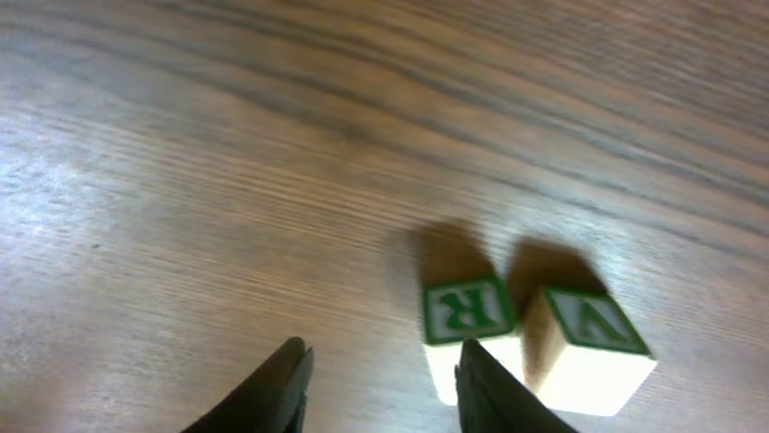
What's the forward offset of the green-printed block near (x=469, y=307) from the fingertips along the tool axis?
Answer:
1.5 inches
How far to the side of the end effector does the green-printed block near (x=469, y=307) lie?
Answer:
right: 1.2 inches
